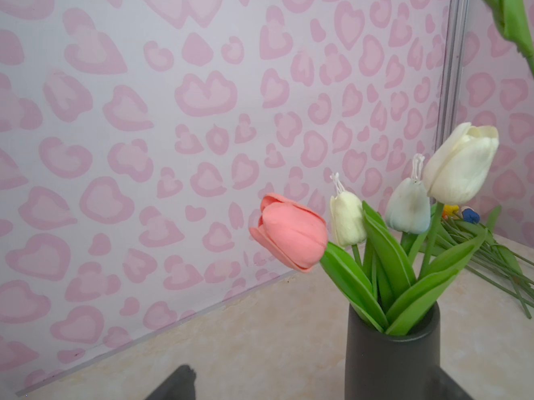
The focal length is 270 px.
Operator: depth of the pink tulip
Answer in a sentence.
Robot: The z-distance from the camera to the pink tulip is 14.4cm.
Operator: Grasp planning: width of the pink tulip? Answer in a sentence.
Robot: A grasp on the pink tulip requires a jaw opening of about 4.1cm.
